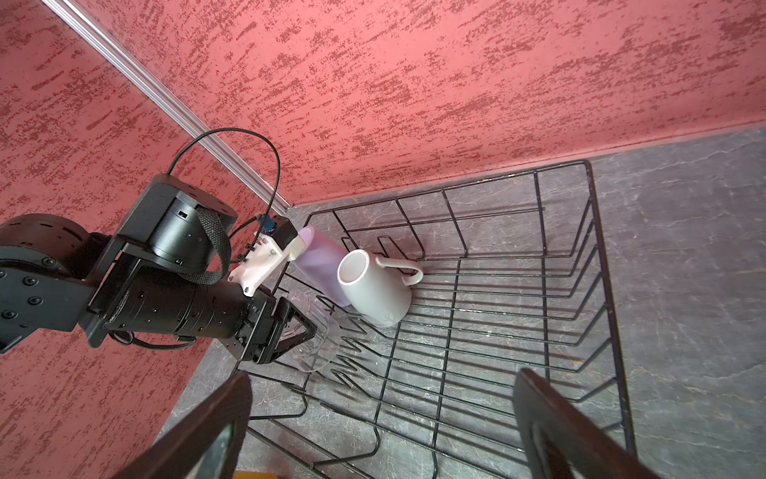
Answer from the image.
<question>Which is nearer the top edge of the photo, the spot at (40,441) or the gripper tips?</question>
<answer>The gripper tips.</answer>
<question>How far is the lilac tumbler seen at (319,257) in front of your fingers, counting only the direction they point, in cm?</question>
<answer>29.3 centimetres.</answer>
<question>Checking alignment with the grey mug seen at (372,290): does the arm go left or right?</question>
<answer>Left.</answer>
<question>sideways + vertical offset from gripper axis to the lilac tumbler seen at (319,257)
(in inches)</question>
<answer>Left: 3.7 inches, down: 5.0 inches.</answer>
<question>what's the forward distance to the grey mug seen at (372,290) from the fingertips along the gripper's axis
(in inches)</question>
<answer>8.9 inches.</answer>
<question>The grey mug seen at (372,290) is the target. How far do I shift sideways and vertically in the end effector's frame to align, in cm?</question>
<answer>Left: 1.0 centimetres, down: 13.4 centimetres.</answer>
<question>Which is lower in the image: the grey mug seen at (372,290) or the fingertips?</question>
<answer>The fingertips.</answer>
